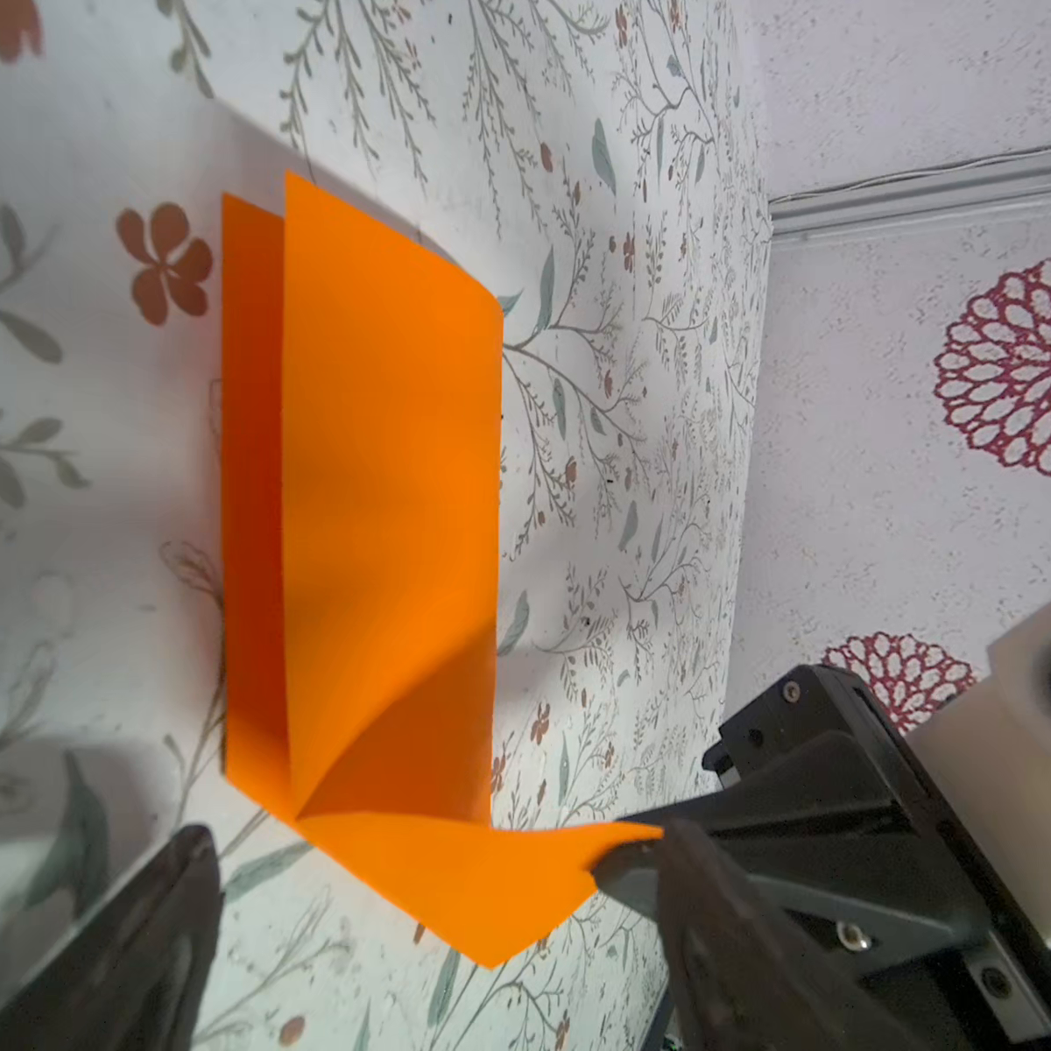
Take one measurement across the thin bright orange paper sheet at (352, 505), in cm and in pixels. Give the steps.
Real span ≈ 17.7 cm
Edges: (263, 211), (492, 965)
Span in the image = √((492 − 263)² + (965 − 211)²) = 788 px
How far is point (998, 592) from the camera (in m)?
0.611
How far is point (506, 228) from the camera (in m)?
0.178
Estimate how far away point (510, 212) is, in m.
0.178
